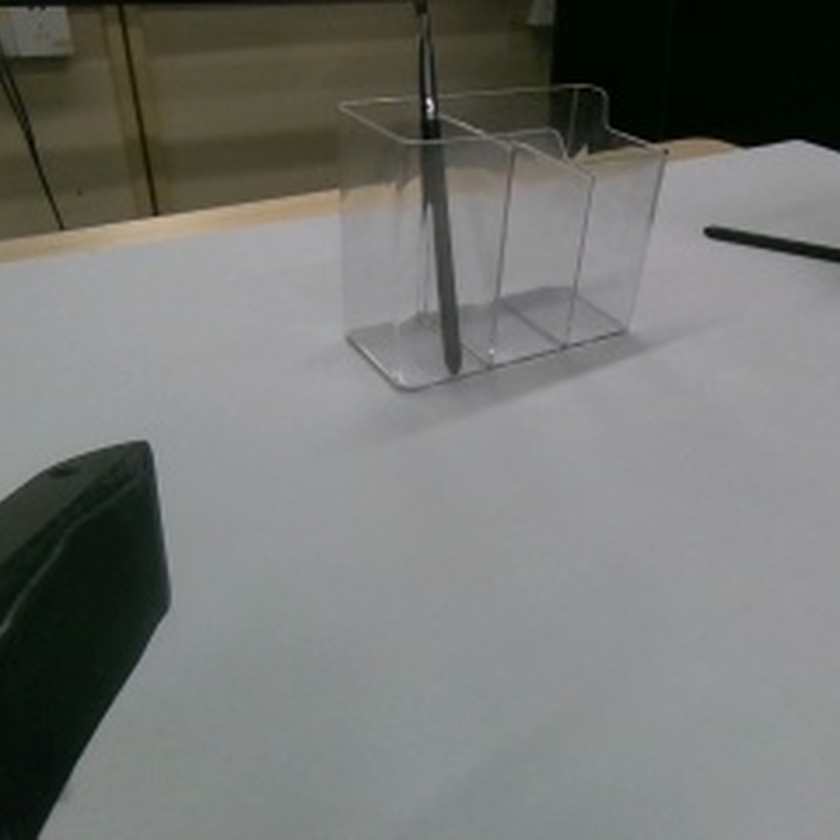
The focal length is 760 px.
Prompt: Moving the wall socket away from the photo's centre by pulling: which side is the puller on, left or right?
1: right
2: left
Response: 2

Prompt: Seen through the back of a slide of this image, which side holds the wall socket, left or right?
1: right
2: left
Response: 1

